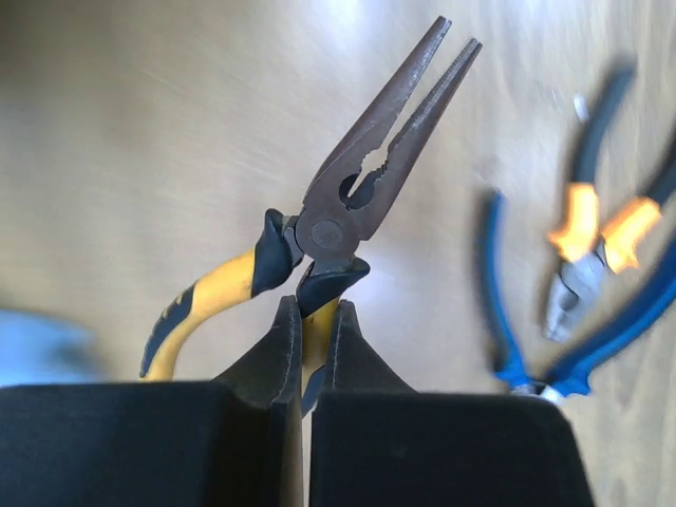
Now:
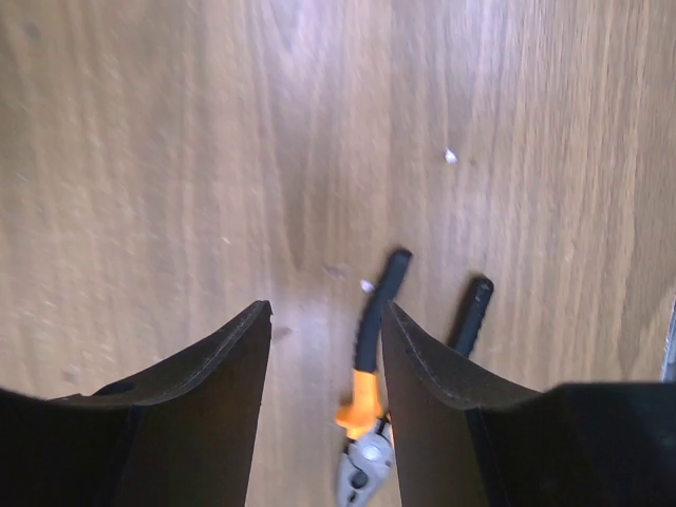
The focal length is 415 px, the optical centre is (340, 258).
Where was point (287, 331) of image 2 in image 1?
[495, 159]
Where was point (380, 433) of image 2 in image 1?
[595, 252]
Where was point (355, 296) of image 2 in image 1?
[567, 118]
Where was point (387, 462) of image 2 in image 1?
[598, 281]
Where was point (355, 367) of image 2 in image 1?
[573, 180]
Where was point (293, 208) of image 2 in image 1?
[509, 32]
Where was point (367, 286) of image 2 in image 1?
[581, 109]
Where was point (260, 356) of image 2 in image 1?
on the gripper
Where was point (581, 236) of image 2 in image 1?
out of view
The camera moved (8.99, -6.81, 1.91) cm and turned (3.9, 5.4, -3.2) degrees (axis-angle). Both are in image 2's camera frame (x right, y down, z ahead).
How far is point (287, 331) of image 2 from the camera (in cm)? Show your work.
Same point in image 1: (495, 159)
Lens distortion: small
Corrected for the turn = (495, 159) rotated by (-3.9, -5.4, 3.2) degrees = (454, 198)
Shift in x = 454 - 287 = 167 px
Pixels from centre = 454 - 340 = 114 px
Depth = (focal length * move right - pixels from centre * move ahead) / shift = (415 * 8.99 - 114 * 1.91) / 167 = (3730.85 - 217.74) / 167 = 3513.11 / 167 = 21.0 cm
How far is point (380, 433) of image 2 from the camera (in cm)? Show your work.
Same point in image 1: (595, 252)
Lens distortion: small
Corrected for the turn = (595, 252) rotated by (-3.9, -5.4, 3.2) degrees = (544, 292)
Shift in x = 544 - 380 = 164 px
Pixels from centre = 544 - 340 = 204 px
Depth = (focal length * move right - pixels from centre * move ahead) / shift = (415 * 8.99 - 204 * 1.91) / 164 = (3730.85 - 389.64) / 164 = 3341.21 / 164 = 20.4 cm
